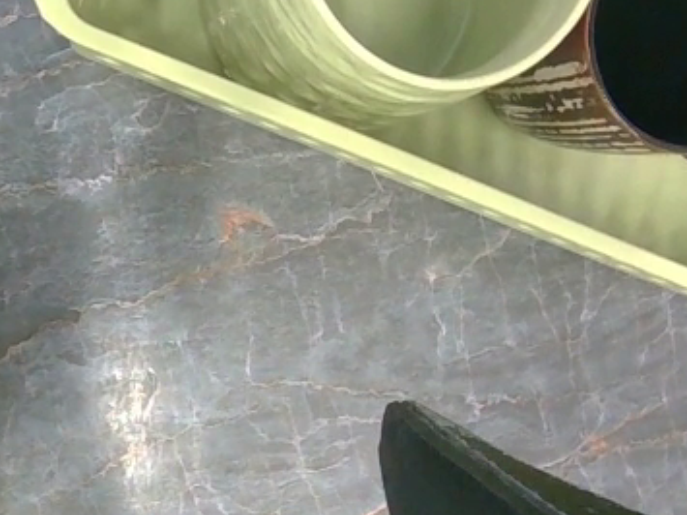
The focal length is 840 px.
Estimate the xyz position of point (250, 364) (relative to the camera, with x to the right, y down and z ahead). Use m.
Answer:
(-0.036, 0.041, 0.322)

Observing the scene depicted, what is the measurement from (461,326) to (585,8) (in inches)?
5.44

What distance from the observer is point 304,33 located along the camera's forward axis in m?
0.236

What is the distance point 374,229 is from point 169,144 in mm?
86

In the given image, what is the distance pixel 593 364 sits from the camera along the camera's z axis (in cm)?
37.2

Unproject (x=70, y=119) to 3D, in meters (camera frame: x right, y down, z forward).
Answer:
(-0.097, -0.050, 0.290)

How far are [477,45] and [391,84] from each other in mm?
68

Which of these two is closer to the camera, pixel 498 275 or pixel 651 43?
pixel 651 43

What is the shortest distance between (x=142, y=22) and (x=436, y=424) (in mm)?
210

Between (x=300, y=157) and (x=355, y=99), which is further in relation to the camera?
(x=300, y=157)

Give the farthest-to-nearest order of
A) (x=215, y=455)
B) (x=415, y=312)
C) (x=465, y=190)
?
(x=415, y=312)
(x=215, y=455)
(x=465, y=190)

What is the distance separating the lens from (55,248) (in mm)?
292

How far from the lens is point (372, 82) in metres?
0.238

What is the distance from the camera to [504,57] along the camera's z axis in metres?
0.256

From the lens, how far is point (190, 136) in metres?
0.306

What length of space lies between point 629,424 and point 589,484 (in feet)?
0.099

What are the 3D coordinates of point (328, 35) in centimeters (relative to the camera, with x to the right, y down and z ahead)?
(-0.5, -5.8, 23.0)

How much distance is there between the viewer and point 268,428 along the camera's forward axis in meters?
0.327

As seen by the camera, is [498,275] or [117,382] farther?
[498,275]

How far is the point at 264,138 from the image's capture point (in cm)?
31.5

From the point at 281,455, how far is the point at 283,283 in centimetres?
6.9

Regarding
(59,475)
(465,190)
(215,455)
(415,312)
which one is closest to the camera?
(465,190)

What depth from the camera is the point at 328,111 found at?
0.271 metres
